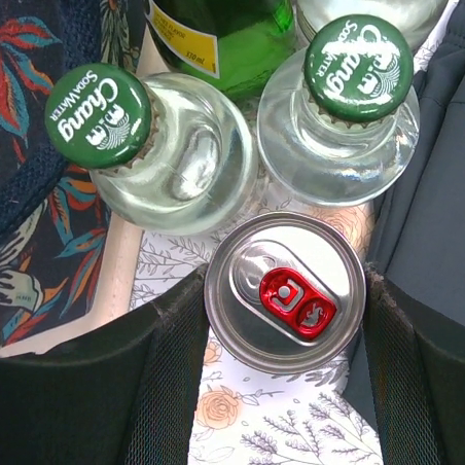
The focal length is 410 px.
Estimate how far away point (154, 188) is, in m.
0.135
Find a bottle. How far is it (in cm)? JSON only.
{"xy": [338, 120], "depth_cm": 10.3}
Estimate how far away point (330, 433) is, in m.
0.264
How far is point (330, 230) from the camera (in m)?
0.126
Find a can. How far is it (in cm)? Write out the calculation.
Location: (284, 294)
Edge pixels: (285, 212), (285, 373)
Size in pixels = 373 - 212 = 161 px
Real size ≈ 4.9 cm
Distance from the camera = focal length * real size / size in pixels = 410 * 4.9 / 161 = 12.5 cm
